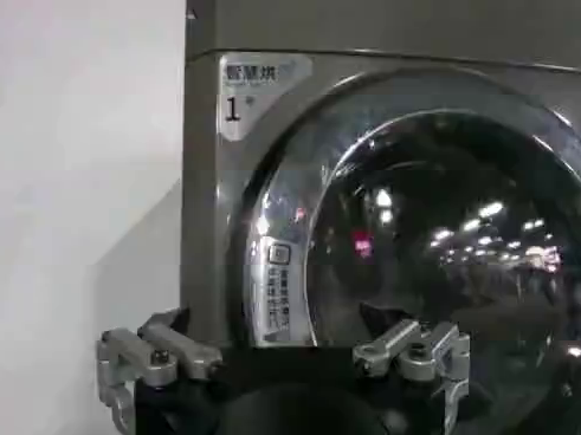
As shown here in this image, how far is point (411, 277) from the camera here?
57.8 centimetres

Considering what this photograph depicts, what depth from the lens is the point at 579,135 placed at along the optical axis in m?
0.616

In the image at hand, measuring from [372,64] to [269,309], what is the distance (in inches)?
14.34

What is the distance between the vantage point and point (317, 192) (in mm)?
499

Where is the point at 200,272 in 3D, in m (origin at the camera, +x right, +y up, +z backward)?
(-0.113, -0.069, -0.481)

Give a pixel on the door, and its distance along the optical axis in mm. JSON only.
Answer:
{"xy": [450, 248], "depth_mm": 587}

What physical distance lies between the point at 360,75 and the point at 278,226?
0.805 ft

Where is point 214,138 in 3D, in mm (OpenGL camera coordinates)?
(-98, 101, -499)

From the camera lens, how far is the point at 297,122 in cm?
51.7

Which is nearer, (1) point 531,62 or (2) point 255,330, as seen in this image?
(2) point 255,330

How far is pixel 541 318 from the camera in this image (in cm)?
58.3

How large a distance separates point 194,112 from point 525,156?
0.471 meters

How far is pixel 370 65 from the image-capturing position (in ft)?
1.823

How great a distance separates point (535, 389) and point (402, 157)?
0.370 metres

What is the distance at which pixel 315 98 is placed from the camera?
1.734ft

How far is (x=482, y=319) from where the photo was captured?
57.5 cm
